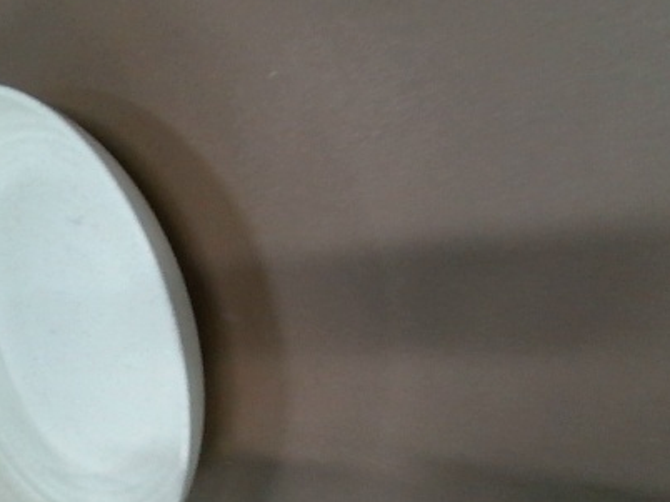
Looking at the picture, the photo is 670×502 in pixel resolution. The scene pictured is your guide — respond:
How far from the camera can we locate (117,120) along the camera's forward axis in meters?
0.231

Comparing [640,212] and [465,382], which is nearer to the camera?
[640,212]

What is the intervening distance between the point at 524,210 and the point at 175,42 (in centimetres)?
12.4

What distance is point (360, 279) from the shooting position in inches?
7.41

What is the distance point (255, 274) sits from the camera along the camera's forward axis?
208 millimetres

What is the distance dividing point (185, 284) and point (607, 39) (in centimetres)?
14.8

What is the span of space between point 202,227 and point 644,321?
0.135m

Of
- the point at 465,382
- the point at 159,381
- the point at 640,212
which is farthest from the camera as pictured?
the point at 159,381

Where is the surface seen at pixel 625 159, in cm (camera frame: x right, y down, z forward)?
(6.3, -2.0, 14.8)

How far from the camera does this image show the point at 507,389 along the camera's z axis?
170mm

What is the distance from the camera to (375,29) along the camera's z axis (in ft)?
0.570

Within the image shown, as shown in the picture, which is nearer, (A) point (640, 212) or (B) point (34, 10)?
(A) point (640, 212)

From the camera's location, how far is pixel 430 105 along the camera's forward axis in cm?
16.9

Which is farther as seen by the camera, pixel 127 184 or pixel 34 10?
pixel 34 10

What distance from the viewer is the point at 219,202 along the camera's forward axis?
212 millimetres

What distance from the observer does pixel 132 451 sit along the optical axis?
0.829 ft

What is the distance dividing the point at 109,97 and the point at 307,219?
0.307ft

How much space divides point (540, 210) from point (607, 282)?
0.074 ft

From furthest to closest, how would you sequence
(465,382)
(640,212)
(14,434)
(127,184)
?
(14,434) → (127,184) → (465,382) → (640,212)

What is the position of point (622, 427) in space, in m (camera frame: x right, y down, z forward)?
(0.068, 0.042, 0.157)

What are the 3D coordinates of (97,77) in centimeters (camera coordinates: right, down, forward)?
(-8.6, -6.3, 23.2)

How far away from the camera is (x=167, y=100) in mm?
217

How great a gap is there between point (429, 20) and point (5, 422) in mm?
260
